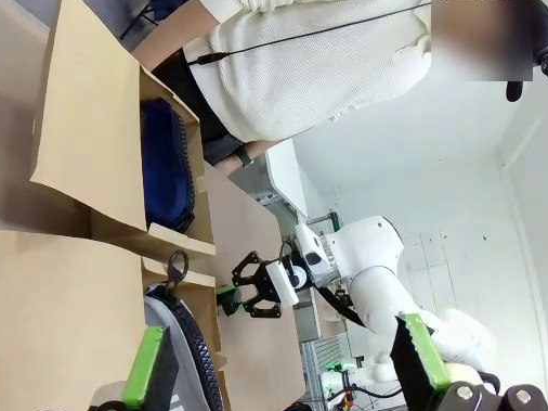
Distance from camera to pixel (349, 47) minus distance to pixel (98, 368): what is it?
488 mm
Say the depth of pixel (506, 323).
3052 mm
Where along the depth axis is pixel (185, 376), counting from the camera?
398 mm
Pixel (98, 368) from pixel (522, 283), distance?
3803 mm
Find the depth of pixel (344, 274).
702 mm
